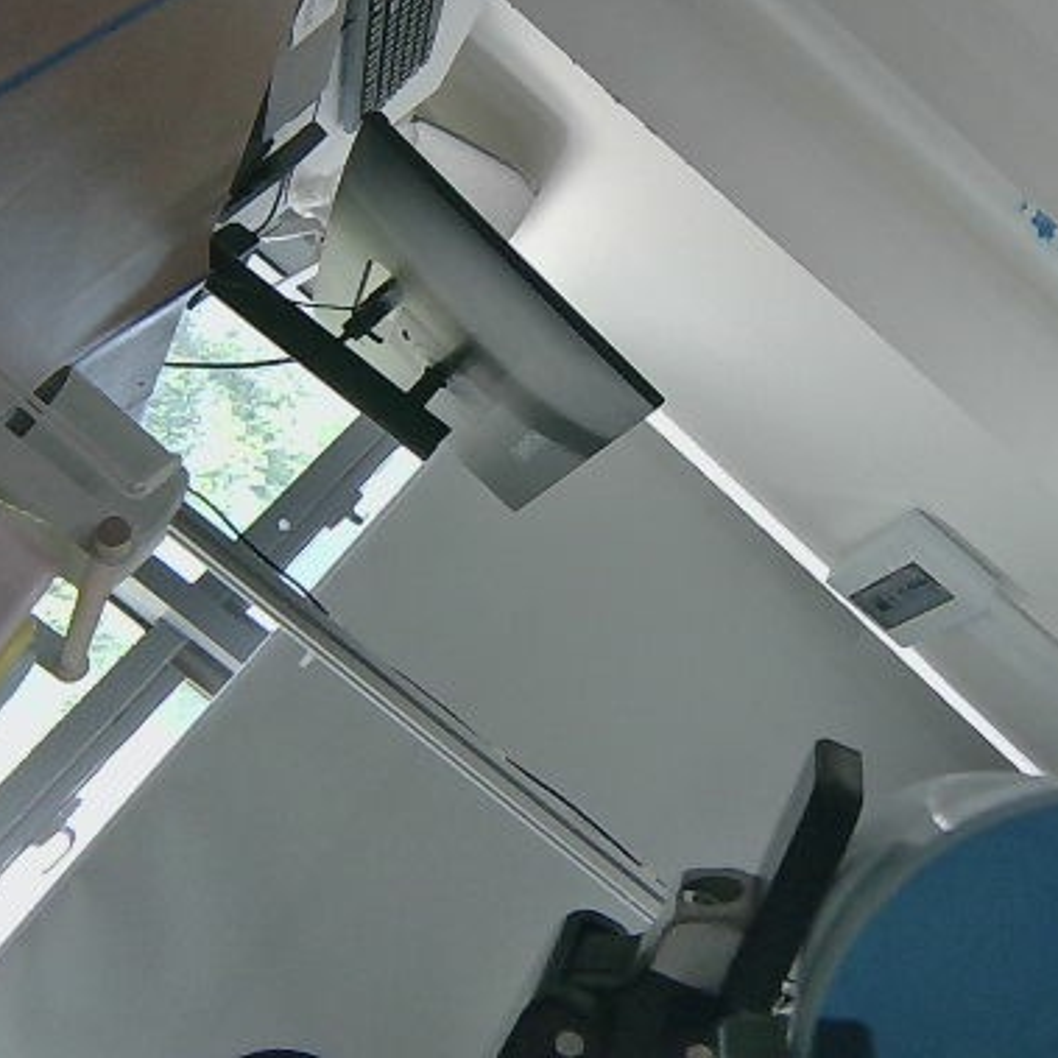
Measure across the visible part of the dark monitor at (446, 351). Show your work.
Physical size ~ 30.9 cm
Edges: (328, 233), (569, 474)
Apparent size = sqrt((569 - 328)**2 + (474 - 233)**2) = 341 px
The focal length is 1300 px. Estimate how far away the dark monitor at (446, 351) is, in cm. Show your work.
Distance = focal length * physical size / apparent size = 1300 * 30.9 / 341 = 117.8 cm
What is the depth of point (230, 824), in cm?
227.1
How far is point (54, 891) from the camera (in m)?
2.122
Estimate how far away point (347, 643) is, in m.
1.311
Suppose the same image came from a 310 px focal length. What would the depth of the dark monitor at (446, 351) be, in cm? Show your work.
Distance = focal length * physical size / apparent size = 310 * 30.9 / 341 = 28.1 cm
